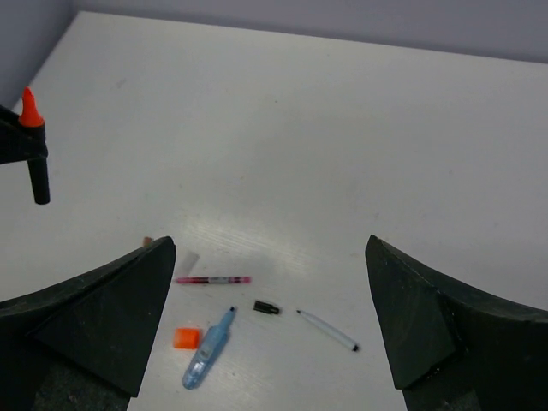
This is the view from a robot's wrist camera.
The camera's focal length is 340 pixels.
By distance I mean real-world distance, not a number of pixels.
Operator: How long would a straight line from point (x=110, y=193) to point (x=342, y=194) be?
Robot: 40.2cm.
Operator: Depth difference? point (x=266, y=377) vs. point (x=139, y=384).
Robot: 31.1cm.
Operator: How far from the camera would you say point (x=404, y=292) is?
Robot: 10.1cm.
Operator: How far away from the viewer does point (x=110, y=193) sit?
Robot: 59.1cm.
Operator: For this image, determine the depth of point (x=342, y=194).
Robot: 48.9cm.
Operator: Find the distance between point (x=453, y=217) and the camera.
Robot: 44.1cm.
